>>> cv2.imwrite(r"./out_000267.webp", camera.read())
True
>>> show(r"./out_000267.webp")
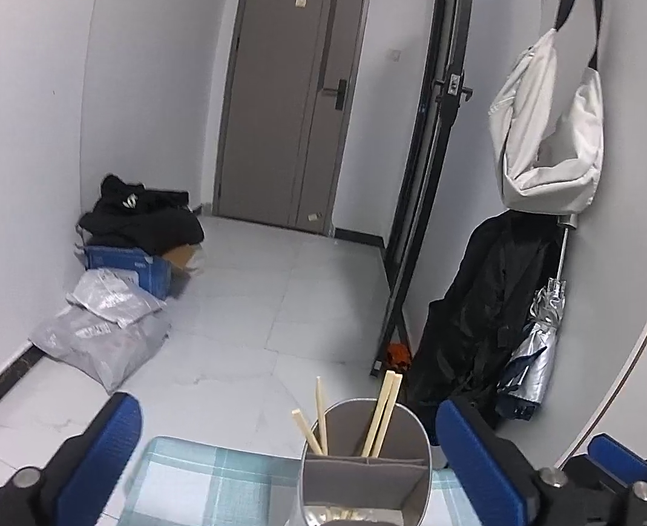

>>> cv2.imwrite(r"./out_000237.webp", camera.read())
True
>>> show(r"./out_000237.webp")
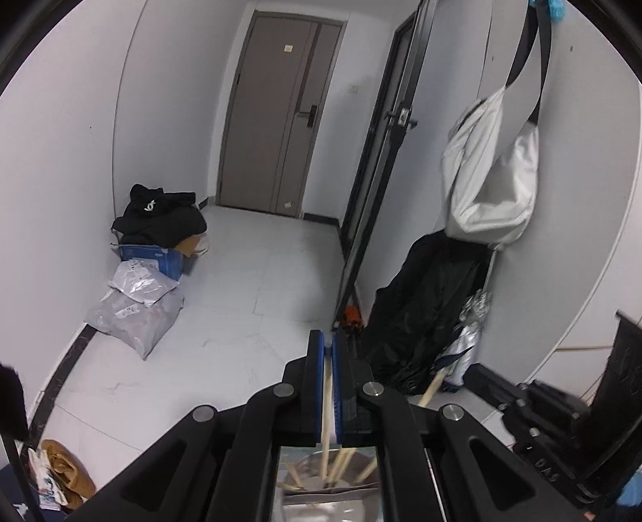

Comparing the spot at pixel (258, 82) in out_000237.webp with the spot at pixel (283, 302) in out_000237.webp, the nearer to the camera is the spot at pixel (283, 302) in out_000237.webp.
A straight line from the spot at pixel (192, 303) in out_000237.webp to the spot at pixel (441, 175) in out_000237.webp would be 1.2 m long.
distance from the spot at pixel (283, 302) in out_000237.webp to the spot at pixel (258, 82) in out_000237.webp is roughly 1.9 m
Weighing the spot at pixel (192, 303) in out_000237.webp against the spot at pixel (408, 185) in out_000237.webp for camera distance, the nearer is the spot at pixel (408, 185) in out_000237.webp.
